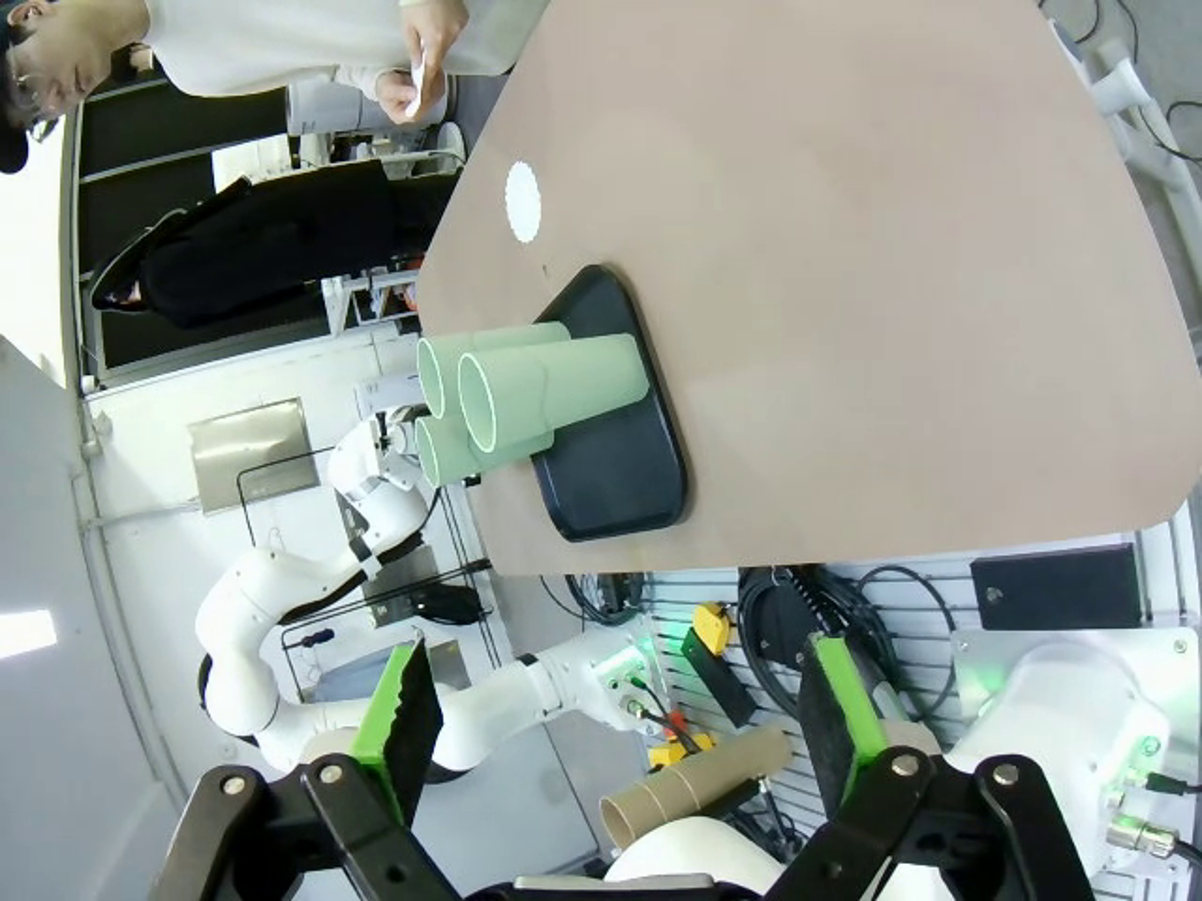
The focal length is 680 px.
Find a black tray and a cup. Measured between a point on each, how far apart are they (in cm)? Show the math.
Black tray: at (611, 473), depth ≈ 73.3 cm
Cup: at (519, 393), depth ≈ 54.6 cm
Gap in the image plane ≈ 10.2 cm
Depth gap = 73.3 - 54.6 = 18.7 cm
Straight-line distance = √(gap in the image plane² + depth gap²) = √(10.2² + 18.7²) = 21.3 cm
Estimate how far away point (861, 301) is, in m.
0.389
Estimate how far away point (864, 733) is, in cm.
10.3
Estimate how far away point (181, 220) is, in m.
2.103
